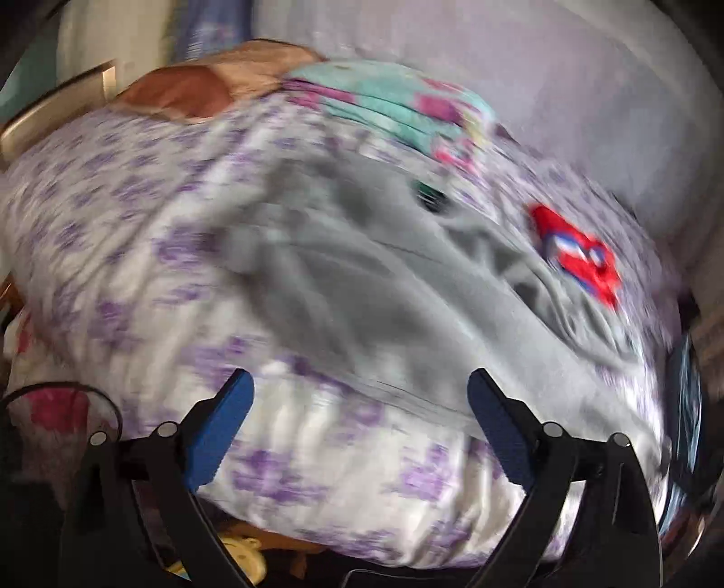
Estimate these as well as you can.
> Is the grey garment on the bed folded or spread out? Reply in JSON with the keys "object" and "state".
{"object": "grey garment", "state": "spread out"}
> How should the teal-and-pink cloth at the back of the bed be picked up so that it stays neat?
Support it from underneath and lift all its layers together so that it doesn't come unfolded.
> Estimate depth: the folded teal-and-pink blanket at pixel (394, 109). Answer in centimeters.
Approx. 44.9 cm
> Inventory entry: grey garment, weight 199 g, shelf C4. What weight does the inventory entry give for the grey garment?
The entry gives the grey garment's weight as 199 g.
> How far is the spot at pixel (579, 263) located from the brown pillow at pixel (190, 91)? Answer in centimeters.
Approx. 80.3 cm
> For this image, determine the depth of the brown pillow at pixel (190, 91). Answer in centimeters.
Approx. 35.1 cm
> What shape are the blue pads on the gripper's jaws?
The blue pads are flat and roughly rectangular.
